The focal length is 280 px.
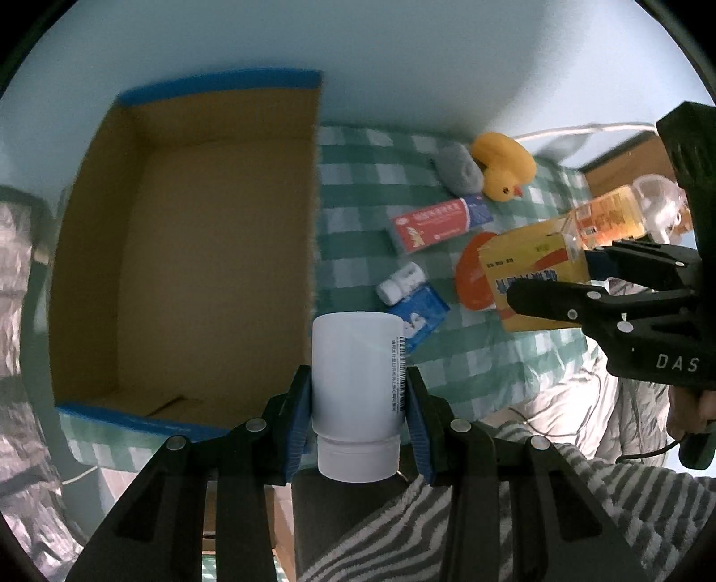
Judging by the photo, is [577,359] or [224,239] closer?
[224,239]

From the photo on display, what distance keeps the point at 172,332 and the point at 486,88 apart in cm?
46.6

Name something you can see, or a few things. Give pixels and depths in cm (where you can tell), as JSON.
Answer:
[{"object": "small white bottle", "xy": [401, 283], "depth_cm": 26.1}, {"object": "blue packet", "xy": [418, 315], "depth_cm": 26.9}, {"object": "open blue cardboard box", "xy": [177, 250], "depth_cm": 23.3}, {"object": "white plastic bottle", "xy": [355, 394], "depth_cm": 9.6}, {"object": "yellow carton", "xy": [533, 269]}]

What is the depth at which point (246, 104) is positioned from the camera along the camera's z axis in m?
0.20

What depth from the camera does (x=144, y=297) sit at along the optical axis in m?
0.22

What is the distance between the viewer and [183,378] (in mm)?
222

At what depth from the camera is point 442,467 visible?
6.4 centimetres

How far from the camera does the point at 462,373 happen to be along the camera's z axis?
11.53 inches

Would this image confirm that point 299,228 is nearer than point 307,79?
No

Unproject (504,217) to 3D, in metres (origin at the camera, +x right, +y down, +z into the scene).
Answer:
(0.204, -0.112, 0.330)

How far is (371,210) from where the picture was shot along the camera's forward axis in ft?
0.96

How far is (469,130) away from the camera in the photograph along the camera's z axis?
333 millimetres

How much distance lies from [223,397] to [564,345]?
0.46m

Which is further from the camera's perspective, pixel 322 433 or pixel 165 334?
pixel 165 334

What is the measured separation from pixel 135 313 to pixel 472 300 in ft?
1.17

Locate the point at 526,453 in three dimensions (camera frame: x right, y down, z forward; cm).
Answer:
(5.0, 4.6, 6.0)

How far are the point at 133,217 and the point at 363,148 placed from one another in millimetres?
283

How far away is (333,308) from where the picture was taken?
27.4cm
